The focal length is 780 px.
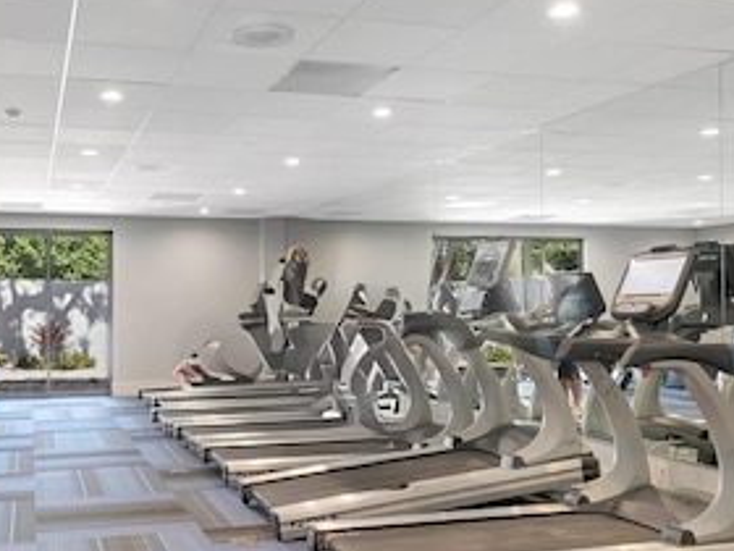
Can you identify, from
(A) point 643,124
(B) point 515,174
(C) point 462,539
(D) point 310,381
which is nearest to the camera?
(C) point 462,539

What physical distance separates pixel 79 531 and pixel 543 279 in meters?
4.28

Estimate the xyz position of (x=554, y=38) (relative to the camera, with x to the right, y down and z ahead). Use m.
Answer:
(0.91, -1.21, 4.33)

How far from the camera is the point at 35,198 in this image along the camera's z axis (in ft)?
29.2

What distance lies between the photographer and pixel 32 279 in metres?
10.5

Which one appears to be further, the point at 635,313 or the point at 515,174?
the point at 515,174

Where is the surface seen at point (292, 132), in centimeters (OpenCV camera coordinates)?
(-61, -111, 614)

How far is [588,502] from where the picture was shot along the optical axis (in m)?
4.52

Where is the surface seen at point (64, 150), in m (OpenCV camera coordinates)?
(-2.59, -1.07, 6.36)

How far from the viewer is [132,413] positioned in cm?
910

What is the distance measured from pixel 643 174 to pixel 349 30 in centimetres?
339

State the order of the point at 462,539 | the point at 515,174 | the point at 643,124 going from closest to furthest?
1. the point at 462,539
2. the point at 643,124
3. the point at 515,174

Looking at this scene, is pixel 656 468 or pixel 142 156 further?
pixel 142 156

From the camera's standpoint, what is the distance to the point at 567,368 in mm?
5033

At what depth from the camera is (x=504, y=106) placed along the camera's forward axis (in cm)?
568

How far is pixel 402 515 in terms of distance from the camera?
172 inches

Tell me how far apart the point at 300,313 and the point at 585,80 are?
203 inches

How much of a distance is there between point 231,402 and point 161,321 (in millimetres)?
3216

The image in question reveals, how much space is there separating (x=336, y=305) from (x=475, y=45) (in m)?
6.81

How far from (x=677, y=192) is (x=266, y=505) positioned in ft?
13.5

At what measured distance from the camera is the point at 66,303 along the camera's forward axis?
35.2 ft

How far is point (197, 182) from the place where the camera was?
8.20m

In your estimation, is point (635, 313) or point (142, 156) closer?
point (635, 313)
